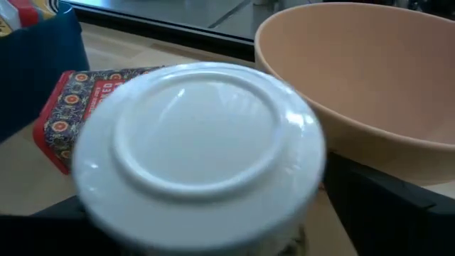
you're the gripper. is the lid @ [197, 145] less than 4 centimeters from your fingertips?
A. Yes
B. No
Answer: B
